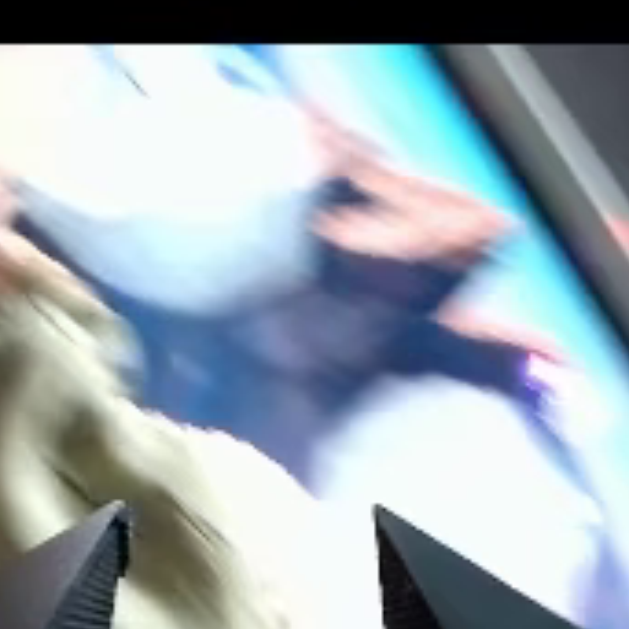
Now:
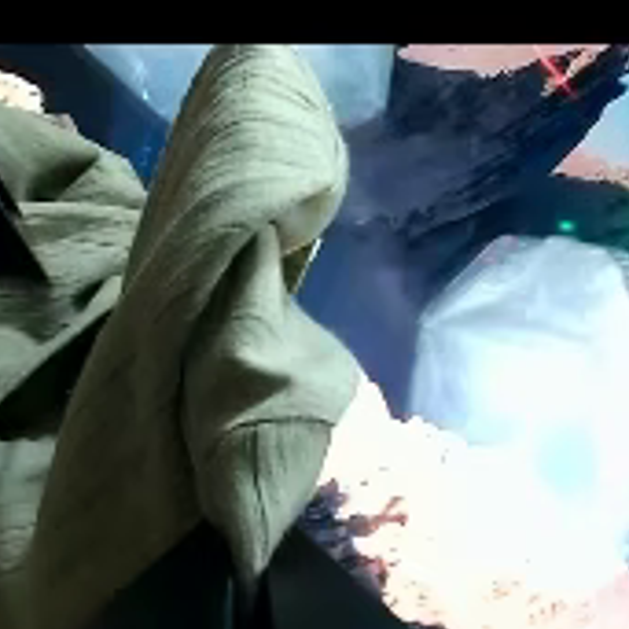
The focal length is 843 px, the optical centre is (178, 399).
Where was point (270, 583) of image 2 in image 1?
on the gripper
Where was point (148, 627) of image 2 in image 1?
on the gripper
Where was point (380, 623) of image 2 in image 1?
on the gripper
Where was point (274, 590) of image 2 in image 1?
on the gripper
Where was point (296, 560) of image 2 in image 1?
on the gripper
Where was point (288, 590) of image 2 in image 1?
on the gripper
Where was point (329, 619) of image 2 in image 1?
on the gripper
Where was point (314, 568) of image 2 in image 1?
on the gripper
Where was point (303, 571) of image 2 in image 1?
on the gripper
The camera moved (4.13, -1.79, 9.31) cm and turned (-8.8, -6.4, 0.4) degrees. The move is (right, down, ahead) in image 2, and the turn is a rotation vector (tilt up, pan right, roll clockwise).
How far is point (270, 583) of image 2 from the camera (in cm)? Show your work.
In image 1: it moves with the camera, so can't triangulate
Estimated depth ≈ 12.9 cm
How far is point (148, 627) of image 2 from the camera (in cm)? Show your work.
In image 1: it moves with the camera, so can't triangulate
Estimated depth ≈ 11.1 cm
